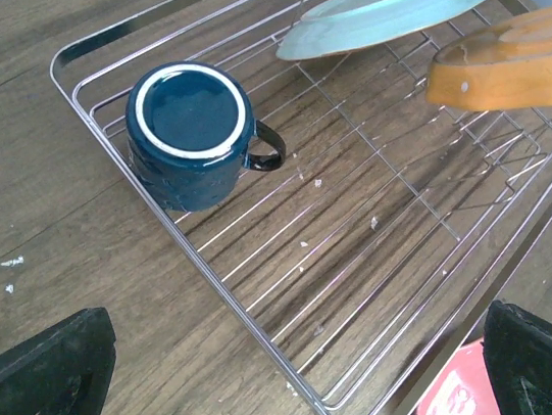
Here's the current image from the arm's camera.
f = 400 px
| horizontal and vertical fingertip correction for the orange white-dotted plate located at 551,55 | right by 14.3 cm, up by 4.4 cm |
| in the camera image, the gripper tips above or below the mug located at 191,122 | below |
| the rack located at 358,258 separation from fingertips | 28.7 cm |
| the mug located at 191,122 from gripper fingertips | 19.3 cm |
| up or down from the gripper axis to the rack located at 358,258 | down |
